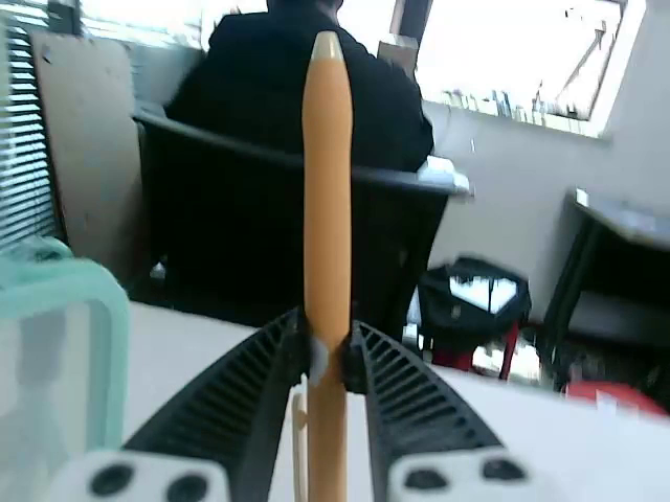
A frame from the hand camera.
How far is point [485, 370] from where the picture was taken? Roughly 5.3 ft from the viewpoint.
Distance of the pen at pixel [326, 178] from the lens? Roughly 0.4 ft.
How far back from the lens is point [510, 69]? About 6.5 ft from the camera.
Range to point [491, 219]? 7.2 ft from the camera.
